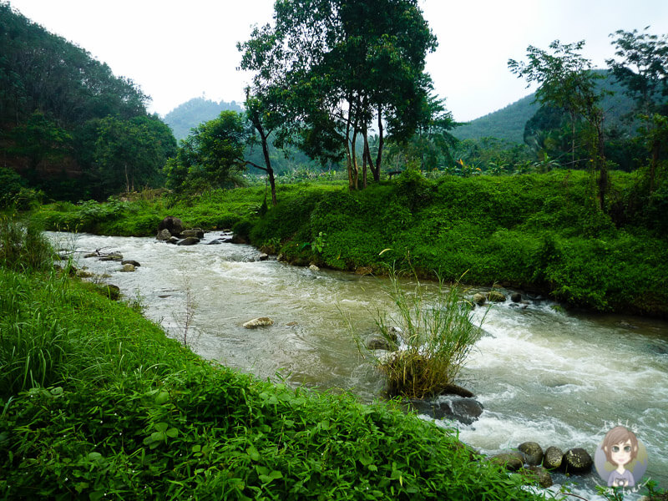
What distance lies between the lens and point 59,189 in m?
32.9

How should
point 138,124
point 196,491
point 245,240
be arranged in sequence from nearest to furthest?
point 196,491 → point 245,240 → point 138,124

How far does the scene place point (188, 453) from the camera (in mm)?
2084

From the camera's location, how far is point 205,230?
826 inches

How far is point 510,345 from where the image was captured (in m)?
5.97

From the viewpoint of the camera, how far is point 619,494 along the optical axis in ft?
7.94

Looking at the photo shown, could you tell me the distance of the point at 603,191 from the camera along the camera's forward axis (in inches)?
366

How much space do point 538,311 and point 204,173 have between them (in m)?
15.0

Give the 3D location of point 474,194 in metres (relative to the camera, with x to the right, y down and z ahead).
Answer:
(5.01, -2.01, 12.39)

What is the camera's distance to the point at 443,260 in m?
10.1

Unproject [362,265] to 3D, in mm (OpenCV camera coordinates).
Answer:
(927, 497, 11203)

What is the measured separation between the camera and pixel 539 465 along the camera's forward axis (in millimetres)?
3213

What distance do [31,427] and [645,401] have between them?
6151mm

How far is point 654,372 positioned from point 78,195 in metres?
40.8

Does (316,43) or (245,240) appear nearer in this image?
(316,43)

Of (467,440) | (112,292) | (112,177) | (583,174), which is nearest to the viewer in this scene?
(467,440)

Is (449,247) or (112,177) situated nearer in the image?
(449,247)

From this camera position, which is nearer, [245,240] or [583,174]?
[583,174]

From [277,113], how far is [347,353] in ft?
37.6

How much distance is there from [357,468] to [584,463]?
2.36 metres

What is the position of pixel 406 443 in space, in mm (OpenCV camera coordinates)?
(477, 1277, 2301)

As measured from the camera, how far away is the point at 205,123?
17.7 metres

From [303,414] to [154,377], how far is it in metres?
1.19
